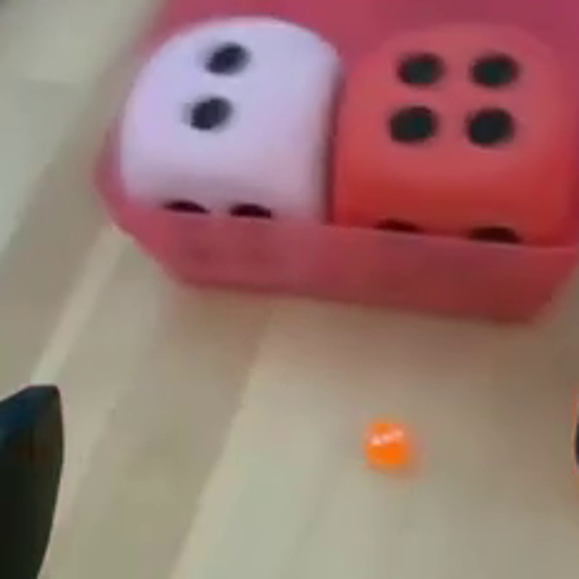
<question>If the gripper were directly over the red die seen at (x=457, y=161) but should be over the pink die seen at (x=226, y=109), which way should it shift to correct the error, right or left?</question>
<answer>left</answer>
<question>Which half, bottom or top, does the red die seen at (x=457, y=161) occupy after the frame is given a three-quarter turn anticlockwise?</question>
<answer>bottom</answer>
